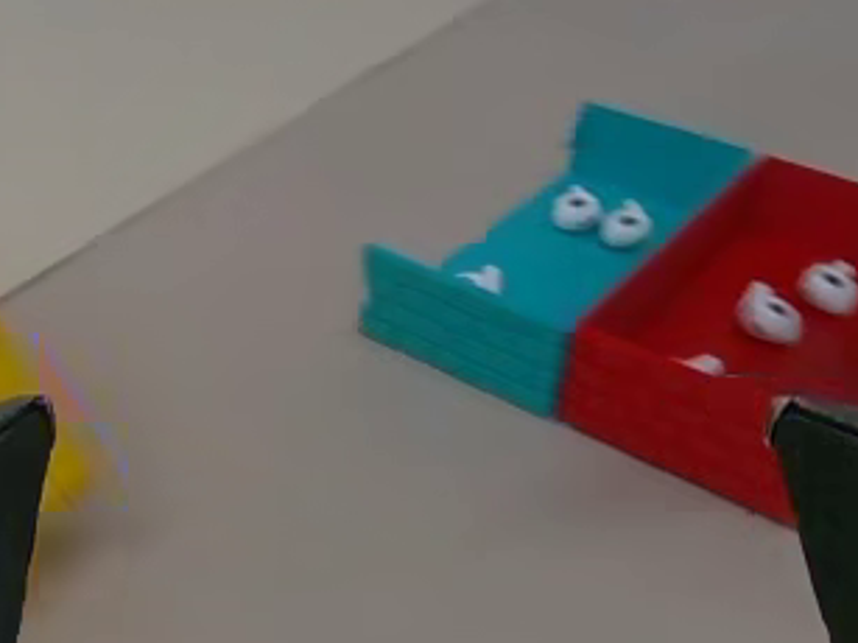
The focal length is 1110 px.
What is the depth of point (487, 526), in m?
0.275
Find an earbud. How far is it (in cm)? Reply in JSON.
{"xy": [769, 320], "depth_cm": 33.7}
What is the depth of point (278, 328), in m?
0.347
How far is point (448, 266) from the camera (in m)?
0.375
